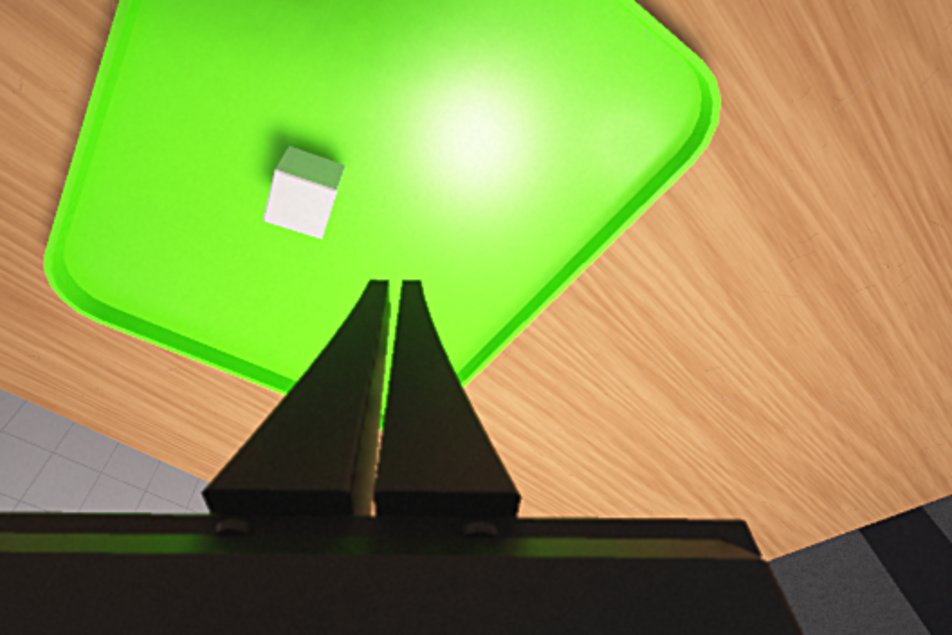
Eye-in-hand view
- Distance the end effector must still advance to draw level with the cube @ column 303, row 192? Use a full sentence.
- Only counting the approach direction, the cube @ column 303, row 192 is forward of the fingertip plane by 7.9 cm.
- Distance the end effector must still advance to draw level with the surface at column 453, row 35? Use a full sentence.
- Only counting the approach direction, the surface at column 453, row 35 is forward of the fingertip plane by 10.5 cm.
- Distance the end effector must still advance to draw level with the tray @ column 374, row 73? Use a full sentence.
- Only counting the approach direction, the tray @ column 374, row 73 is forward of the fingertip plane by 10.5 cm.
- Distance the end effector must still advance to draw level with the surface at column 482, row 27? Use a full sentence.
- Only counting the approach direction, the surface at column 482, row 27 is forward of the fingertip plane by 10.5 cm.
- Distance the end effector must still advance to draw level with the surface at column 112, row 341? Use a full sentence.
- Only counting the approach direction, the surface at column 112, row 341 is forward of the fingertip plane by 10.5 cm.
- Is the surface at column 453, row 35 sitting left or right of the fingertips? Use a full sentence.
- The surface at column 453, row 35 lies to the gripper's right.
